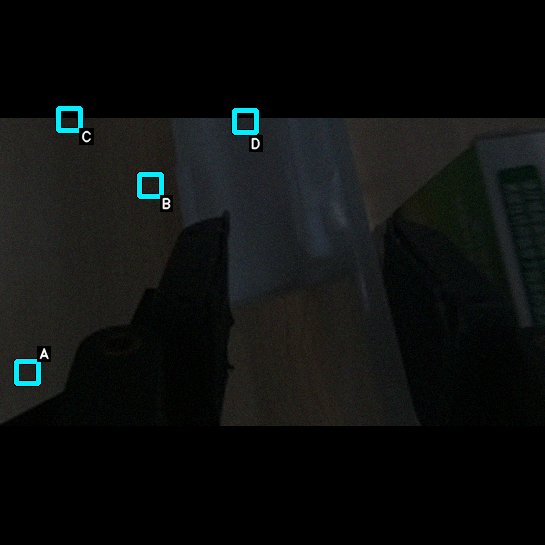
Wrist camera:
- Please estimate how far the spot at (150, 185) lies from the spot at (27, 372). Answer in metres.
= 0.082
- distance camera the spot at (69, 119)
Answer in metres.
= 0.202
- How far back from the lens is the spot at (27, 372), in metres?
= 0.188
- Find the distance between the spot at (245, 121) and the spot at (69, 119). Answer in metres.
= 0.106
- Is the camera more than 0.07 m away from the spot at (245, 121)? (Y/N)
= Y
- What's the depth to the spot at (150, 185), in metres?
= 0.200
